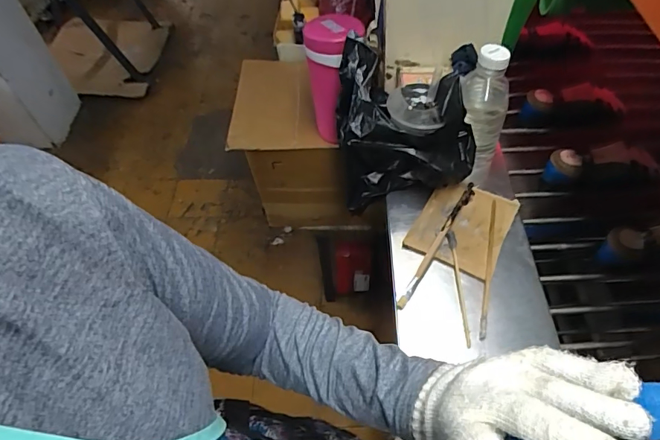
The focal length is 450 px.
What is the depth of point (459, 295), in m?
0.70
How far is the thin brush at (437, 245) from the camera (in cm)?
73.7
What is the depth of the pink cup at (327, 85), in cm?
92.1
